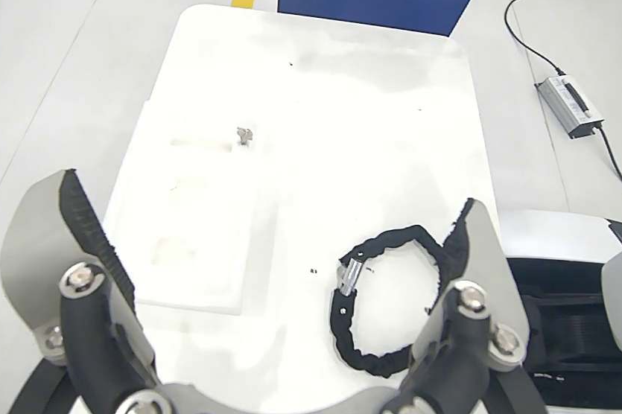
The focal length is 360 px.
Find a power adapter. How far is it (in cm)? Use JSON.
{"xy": [579, 118], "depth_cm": 138.2}
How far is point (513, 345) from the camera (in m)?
0.076
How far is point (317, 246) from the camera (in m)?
0.518
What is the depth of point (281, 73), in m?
0.667
